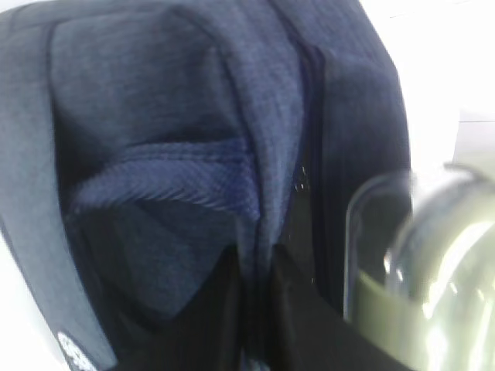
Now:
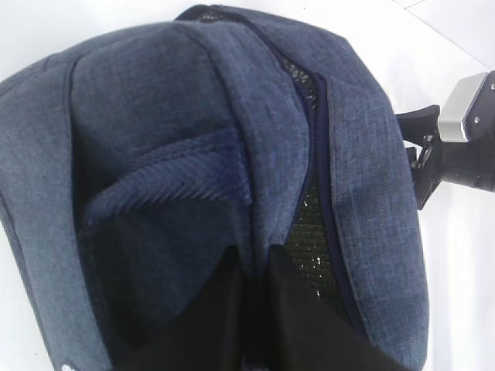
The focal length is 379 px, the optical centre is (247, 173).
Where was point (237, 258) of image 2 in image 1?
on the gripper
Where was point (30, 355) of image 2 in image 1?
out of view
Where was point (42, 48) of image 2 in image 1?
out of view
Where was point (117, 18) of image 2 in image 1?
out of view
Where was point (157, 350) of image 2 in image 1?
on the gripper
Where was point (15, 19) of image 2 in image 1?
out of view
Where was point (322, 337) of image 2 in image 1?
on the gripper
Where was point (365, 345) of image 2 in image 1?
on the gripper
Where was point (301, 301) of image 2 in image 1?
on the gripper
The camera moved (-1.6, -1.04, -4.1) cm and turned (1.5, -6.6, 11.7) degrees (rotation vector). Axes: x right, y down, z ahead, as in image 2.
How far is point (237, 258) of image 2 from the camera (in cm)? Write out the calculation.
Same point in image 1: it moves with the camera, so can't triangulate
Depth by eye ≈ 10.3 cm
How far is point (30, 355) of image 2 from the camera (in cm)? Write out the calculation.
Same point in image 1: out of view, so can't triangulate
Depth by eye ≈ 23.8 cm
